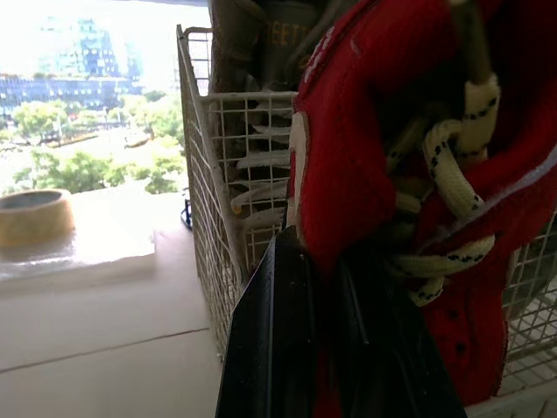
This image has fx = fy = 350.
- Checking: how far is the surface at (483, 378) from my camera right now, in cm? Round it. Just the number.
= 10
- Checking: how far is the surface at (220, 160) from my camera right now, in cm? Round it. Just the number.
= 20
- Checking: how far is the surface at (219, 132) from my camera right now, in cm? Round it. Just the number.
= 19
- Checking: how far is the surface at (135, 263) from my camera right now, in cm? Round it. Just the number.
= 40
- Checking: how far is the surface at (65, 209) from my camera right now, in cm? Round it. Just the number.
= 46
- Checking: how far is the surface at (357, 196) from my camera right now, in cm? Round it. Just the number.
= 6
